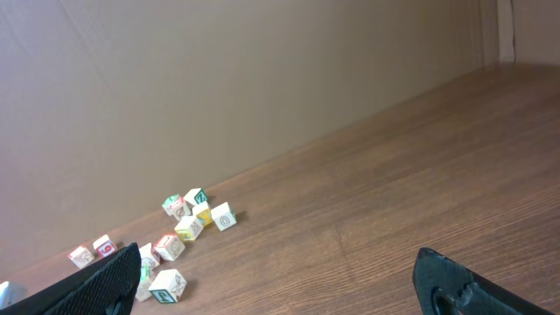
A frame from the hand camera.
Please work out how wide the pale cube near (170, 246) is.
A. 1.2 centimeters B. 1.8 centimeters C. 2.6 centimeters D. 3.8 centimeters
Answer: D.
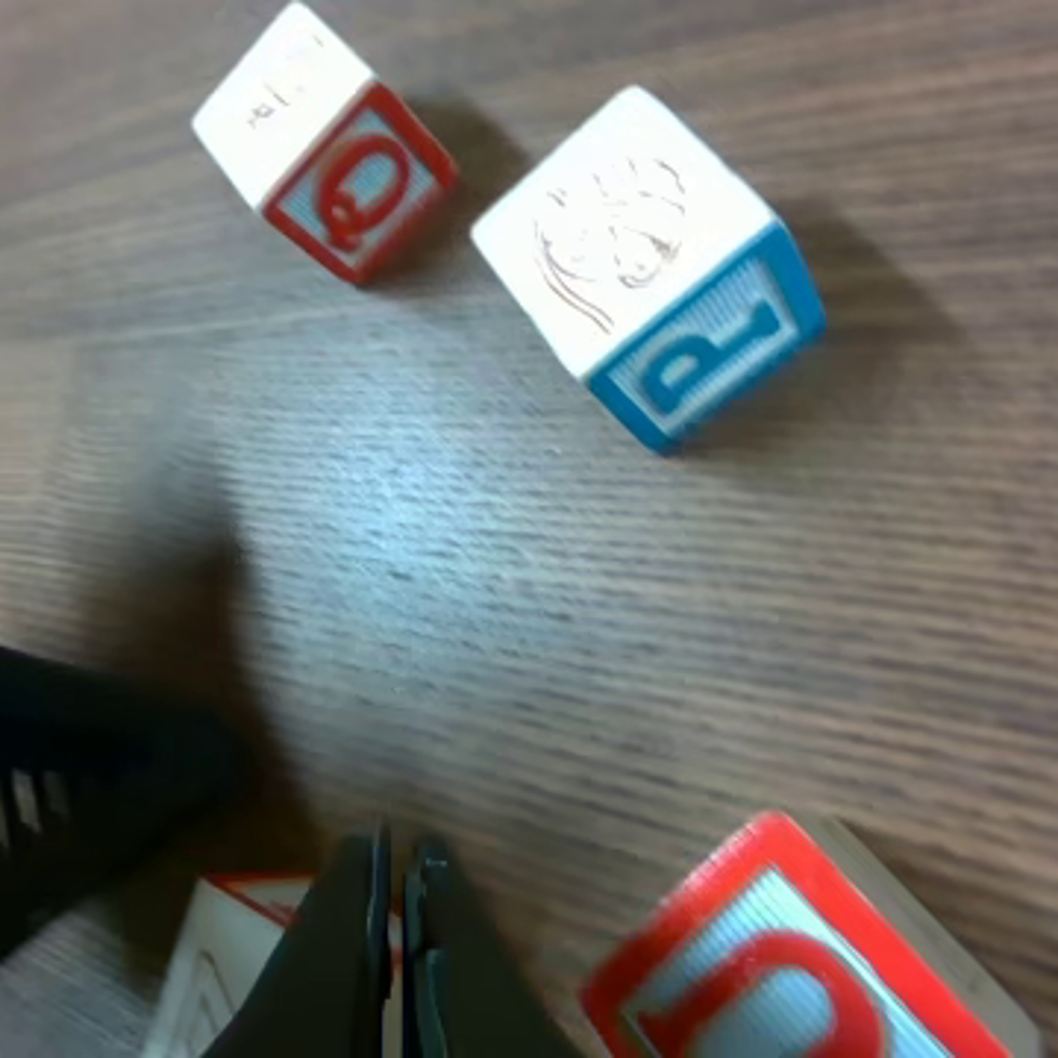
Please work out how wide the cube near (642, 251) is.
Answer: 2.9 centimeters
